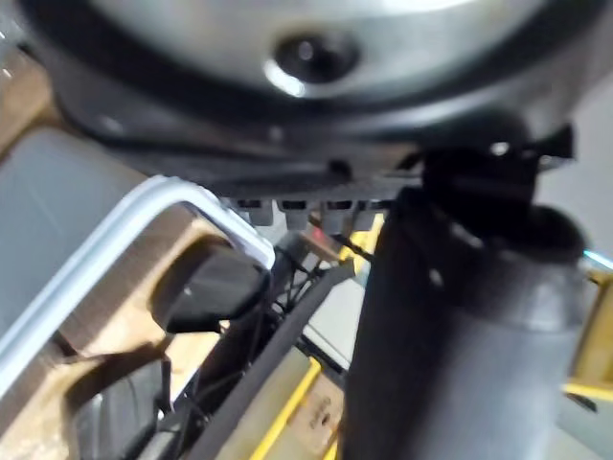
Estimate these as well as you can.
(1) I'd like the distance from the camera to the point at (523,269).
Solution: It's roughly 1.6 in from the lens.
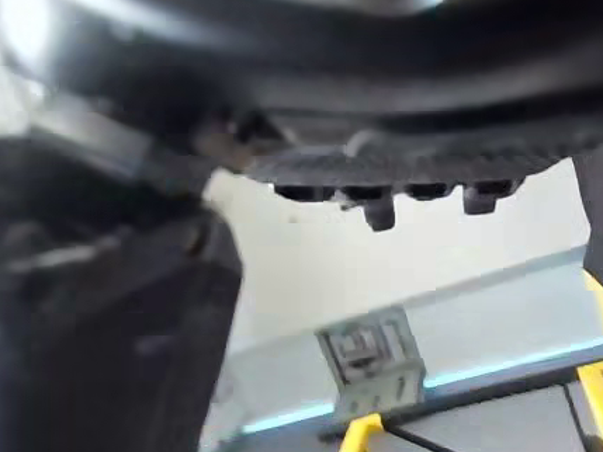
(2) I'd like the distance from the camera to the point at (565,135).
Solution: It's roughly 2.2 in from the lens.
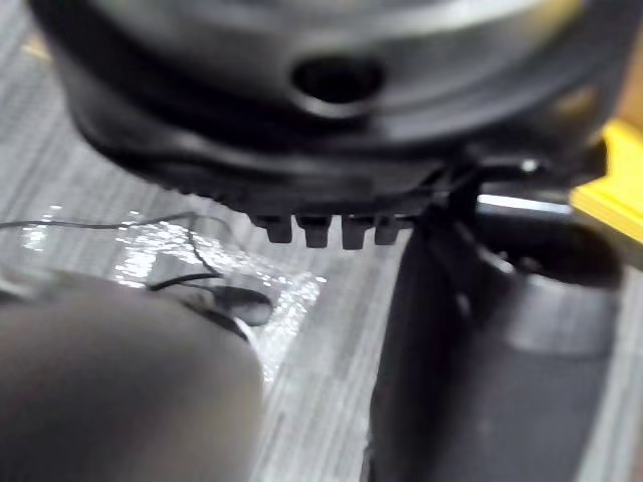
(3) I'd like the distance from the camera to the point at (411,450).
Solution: It's roughly 2.4 in from the lens.
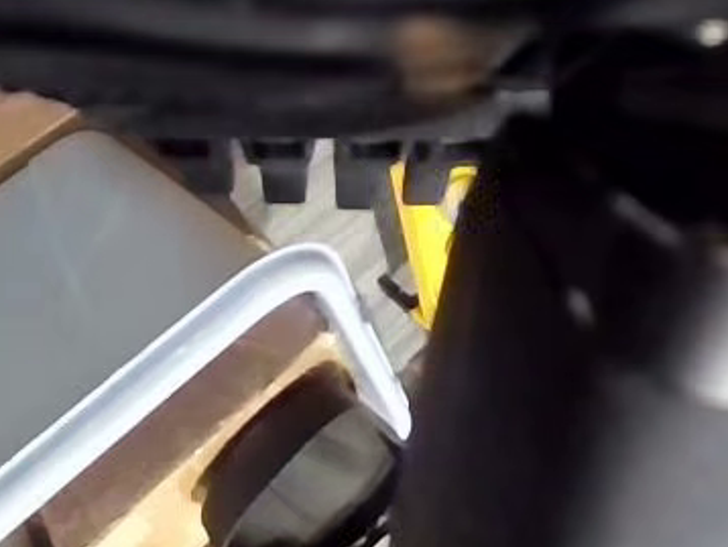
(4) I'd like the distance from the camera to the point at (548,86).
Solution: It's roughly 2.2 in from the lens.
